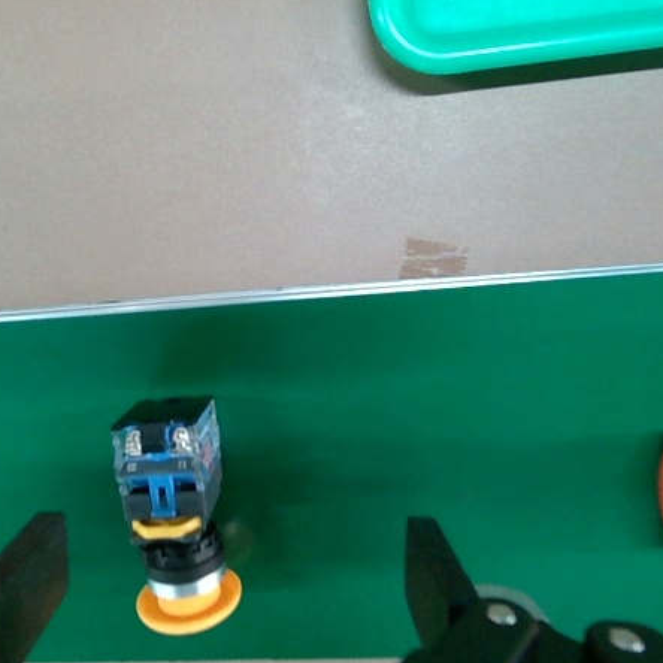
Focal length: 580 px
[request] Euclidean distance, fingertips → the green tray near (x=447, y=15)?
[1] 9.1in
[2] 4.4in
[reply] 1
